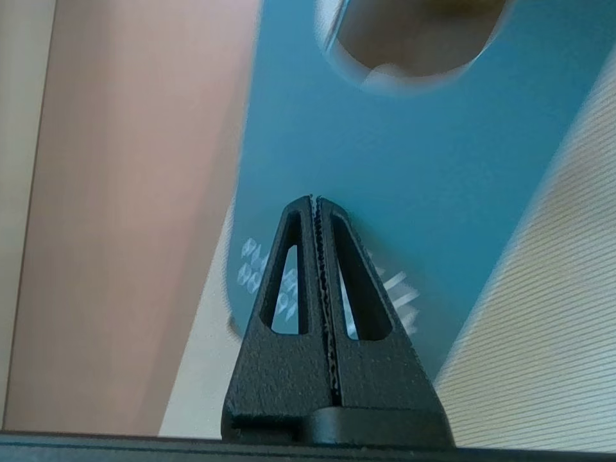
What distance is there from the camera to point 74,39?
240mm

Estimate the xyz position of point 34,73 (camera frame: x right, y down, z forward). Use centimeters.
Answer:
(-17.9, -10.3, 25.5)

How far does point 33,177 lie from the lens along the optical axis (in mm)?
297

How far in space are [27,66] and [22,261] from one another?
167 millimetres

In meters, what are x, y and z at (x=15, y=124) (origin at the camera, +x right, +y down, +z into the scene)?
(-0.197, -0.072, 0.261)

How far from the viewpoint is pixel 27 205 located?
307mm

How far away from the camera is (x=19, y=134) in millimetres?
267

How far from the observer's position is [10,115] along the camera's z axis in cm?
25.4

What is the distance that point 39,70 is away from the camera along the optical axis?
258 millimetres

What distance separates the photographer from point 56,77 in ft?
0.845

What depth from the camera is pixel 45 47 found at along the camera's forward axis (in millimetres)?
253

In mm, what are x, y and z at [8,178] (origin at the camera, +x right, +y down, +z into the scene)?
(-214, -37, 277)

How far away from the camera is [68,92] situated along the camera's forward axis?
253 millimetres
